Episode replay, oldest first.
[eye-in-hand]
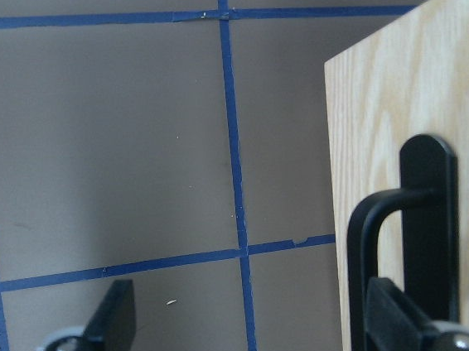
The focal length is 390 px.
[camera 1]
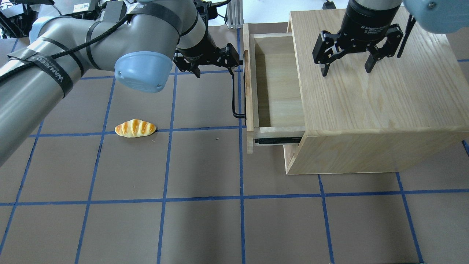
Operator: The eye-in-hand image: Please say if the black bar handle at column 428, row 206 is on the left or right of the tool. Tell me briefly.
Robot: For the black bar handle at column 428, row 206, it's right.
